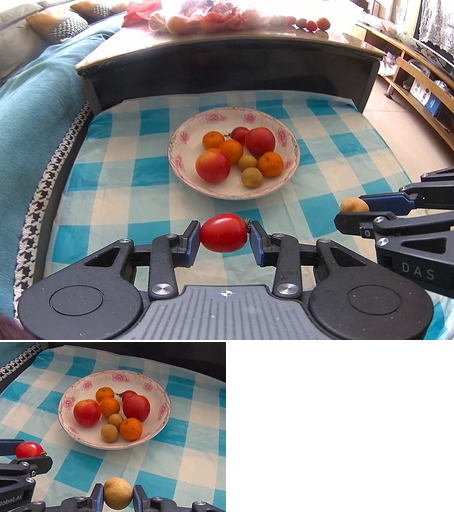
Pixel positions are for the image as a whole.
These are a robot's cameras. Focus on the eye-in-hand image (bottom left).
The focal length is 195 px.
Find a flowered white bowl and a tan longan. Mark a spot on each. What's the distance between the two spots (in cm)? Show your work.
Flowered white bowl: at (157, 398), depth: about 33.1 cm
Tan longan: at (117, 493), depth: about 13.5 cm
Gap in the image plane: about 13.5 cm
Depth gap = 33.1 - 13.5 = 19.6 cm
Straight-line distance = sqrt(gap in the image plane^2 + depth gap^2) = sqrt(13.5^2 + 19.6^2) = 23.8 cm
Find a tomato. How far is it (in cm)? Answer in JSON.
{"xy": [28, 449], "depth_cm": 19.0}
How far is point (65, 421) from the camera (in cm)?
29.9
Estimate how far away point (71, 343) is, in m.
0.410
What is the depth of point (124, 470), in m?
0.279
